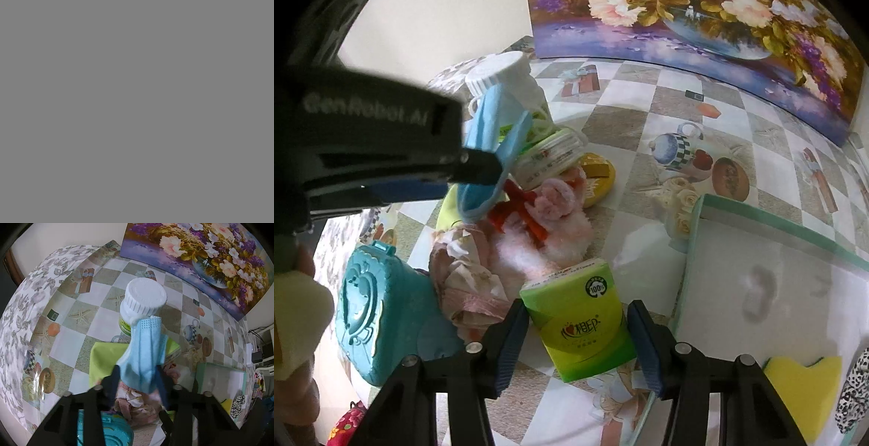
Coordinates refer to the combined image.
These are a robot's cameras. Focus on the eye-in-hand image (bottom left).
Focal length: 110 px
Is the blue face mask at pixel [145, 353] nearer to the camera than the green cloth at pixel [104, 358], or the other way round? blue face mask
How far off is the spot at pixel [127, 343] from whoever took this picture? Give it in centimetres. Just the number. 18.1
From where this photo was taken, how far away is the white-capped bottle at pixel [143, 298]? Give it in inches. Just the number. 4.2
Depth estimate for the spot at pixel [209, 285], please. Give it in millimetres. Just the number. 267
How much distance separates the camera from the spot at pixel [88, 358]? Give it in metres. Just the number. 0.173
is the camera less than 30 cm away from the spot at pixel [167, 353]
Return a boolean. True
